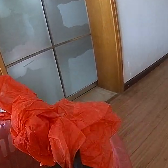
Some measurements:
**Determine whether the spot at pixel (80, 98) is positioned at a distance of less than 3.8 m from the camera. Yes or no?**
Yes.

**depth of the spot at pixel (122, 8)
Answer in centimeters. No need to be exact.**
135

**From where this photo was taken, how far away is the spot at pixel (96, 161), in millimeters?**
120

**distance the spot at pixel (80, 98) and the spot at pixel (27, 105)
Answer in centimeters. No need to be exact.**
151

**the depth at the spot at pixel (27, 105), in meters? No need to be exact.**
0.13

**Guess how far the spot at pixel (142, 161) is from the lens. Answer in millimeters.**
926

